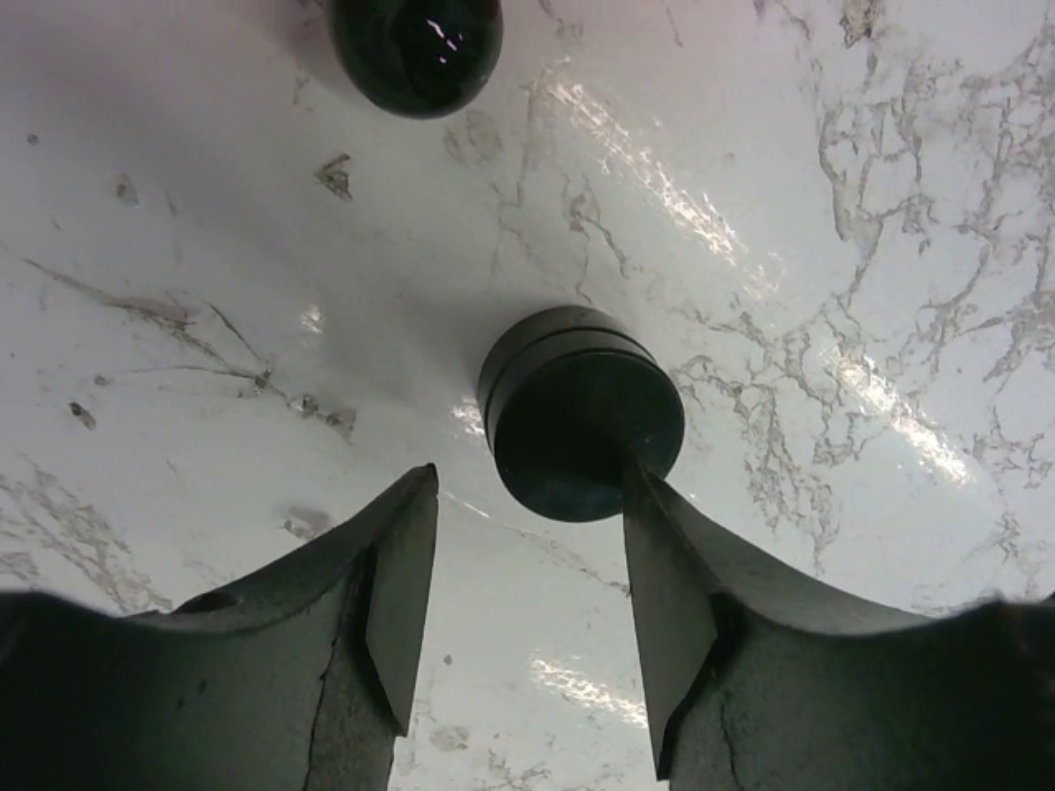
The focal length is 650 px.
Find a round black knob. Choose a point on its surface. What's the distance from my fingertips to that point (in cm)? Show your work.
Where the fingertips would meet: pixel (529, 479), depth: about 14.9 cm
Round black knob: pixel (419, 56), depth: about 10.9 cm
Ahead = object depth - fingertip depth = 10.9 - 14.9 = -4.0 cm
Right of the fingertips: about -1.8 cm
Down from the fingertips: about -7.7 cm
Distance = sqrt(ahead^2 + right^2 + down^2) = sqrt((-4.0)^2 + (-1.8)^2 + (-7.7)^2) = 8.9 cm
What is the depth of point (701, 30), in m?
0.15
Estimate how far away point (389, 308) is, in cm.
15.9
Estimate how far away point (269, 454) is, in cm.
16.9
